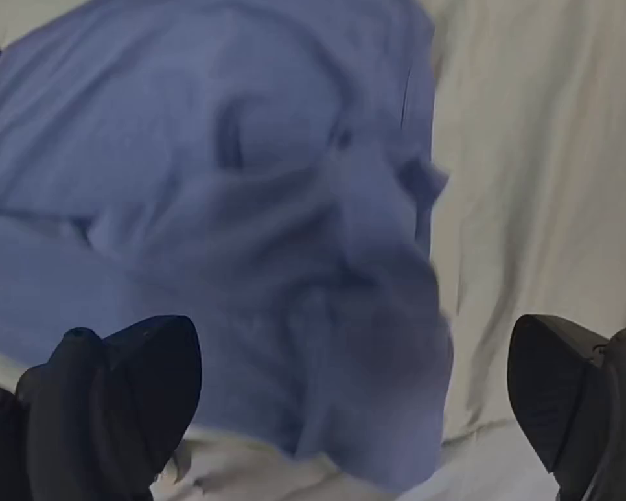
Q: Camera distance of the spot at (x=577, y=11), in centimetres?
A: 19.9 centimeters
Q: Camera distance of the spot at (x=299, y=61), in centimetres?
A: 22.7 centimeters
Q: Camera distance of the spot at (x=233, y=427), in centimetres?
A: 17.6 centimeters
Q: Camera distance of the spot at (x=555, y=24), in centimetres?
A: 20.0 centimeters
Q: Camera distance of the spot at (x=179, y=389), in centimetres?
A: 10.5 centimeters
